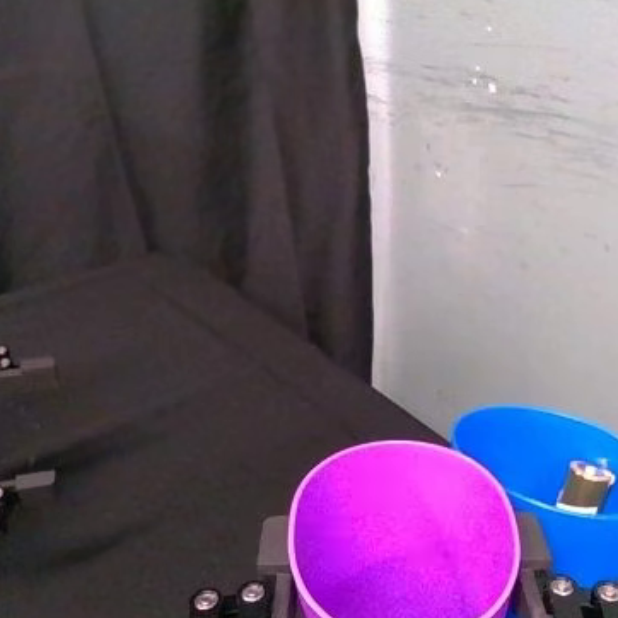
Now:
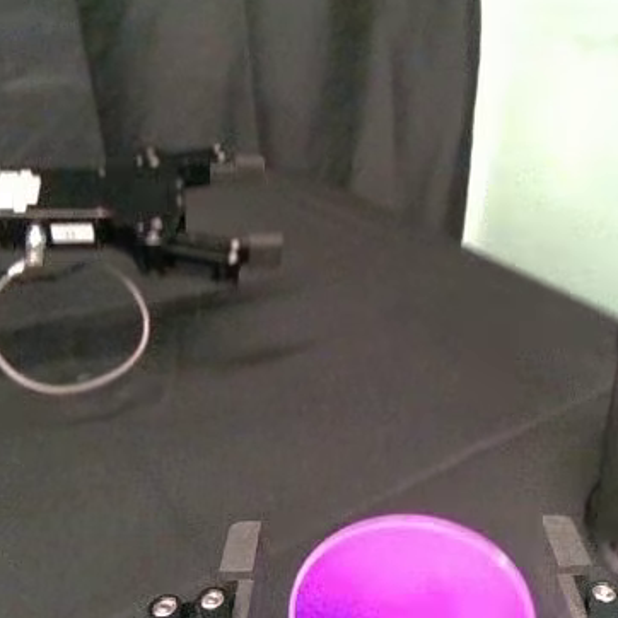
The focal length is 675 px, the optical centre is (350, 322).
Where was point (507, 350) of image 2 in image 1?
hidden
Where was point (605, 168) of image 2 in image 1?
[500, 233]
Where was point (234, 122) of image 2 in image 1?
[111, 211]
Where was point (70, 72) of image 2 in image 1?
out of view
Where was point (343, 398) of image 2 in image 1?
[152, 615]
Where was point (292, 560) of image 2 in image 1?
out of view
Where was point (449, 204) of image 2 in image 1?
[355, 266]
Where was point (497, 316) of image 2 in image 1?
hidden
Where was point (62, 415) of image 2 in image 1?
out of view
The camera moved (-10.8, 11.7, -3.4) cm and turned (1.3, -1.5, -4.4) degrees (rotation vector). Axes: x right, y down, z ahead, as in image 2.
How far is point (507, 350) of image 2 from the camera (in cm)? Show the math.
Same point in image 1: hidden, so can't triangulate
Estimated depth ≈ 45.6 cm
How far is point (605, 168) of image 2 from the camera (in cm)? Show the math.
Same point in image 1: (500, 233)
Lens distortion: small
Corrected for the turn = (500, 233) rotated by (-1.3, 1.5, 4.4) degrees = (524, 260)
Disparity in y = 260 - 168 = 92 px
Pixels from centre = 260 - 322 = -62 px
Depth = (focal length * move down - pixels from centre * move ahead) / disparity = (675 * 11.7 - (-62) * (-3.4)) / 92 = (7897.5 - 210.8) / 92 = 7686.7 / 92 = 83.6 cm
